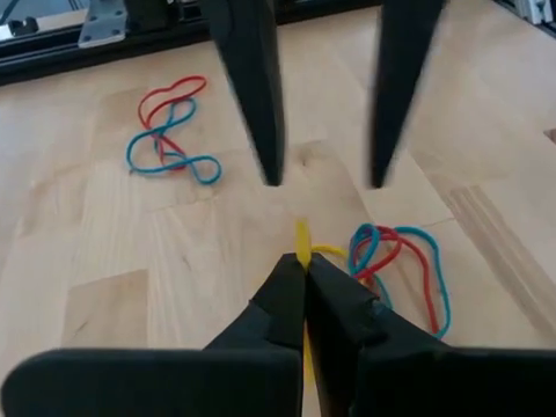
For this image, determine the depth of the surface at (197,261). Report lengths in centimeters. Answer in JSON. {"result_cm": 22.3}
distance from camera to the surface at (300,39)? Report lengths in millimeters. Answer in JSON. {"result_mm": 389}
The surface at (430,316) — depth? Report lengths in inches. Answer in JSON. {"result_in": 7.4}
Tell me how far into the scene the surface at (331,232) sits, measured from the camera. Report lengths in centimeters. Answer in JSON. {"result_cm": 22.8}
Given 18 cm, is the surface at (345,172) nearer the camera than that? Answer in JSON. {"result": false}
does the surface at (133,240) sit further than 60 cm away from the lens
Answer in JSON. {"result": false}
